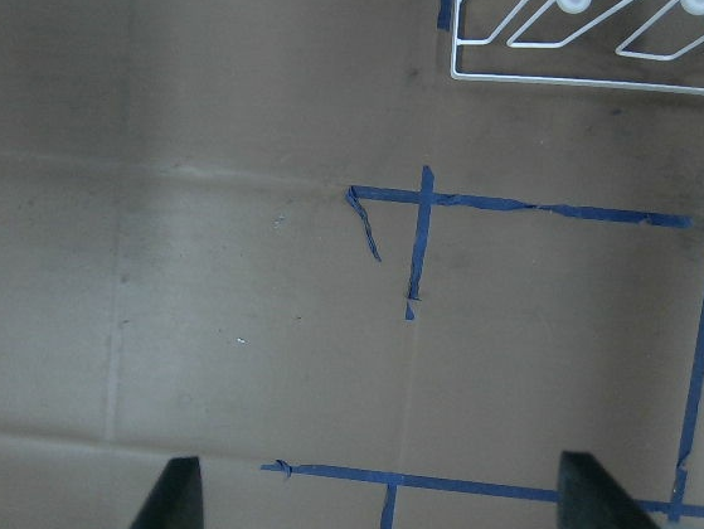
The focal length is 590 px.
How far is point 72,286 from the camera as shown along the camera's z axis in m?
0.490

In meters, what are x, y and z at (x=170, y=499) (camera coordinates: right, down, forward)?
(-0.038, 0.050, 0.123)

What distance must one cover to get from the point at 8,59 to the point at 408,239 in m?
0.363

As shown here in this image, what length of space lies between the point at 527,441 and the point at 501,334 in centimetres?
9.4

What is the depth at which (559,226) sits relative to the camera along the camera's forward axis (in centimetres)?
48.1

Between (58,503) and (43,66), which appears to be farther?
(58,503)

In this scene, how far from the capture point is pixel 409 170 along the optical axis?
1.568 feet

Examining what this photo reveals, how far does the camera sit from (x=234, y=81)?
472mm

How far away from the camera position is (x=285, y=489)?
0.506 metres

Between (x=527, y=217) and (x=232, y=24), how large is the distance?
28.5 centimetres

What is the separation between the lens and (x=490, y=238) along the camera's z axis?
0.483 meters

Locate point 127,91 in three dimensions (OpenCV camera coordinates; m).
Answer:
(-0.184, -0.142, 0.473)

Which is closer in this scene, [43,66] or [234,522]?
[43,66]

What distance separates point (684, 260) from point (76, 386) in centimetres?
51.9

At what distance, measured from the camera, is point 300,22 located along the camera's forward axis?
46.7 cm

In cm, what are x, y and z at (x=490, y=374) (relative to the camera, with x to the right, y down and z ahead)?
(11.5, 9.2, 49.4)

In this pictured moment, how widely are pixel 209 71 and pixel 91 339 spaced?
247 millimetres

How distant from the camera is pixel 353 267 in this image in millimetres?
486

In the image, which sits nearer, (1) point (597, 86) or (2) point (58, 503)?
(1) point (597, 86)

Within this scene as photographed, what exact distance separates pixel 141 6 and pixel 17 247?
226mm

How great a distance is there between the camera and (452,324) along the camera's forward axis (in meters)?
0.490
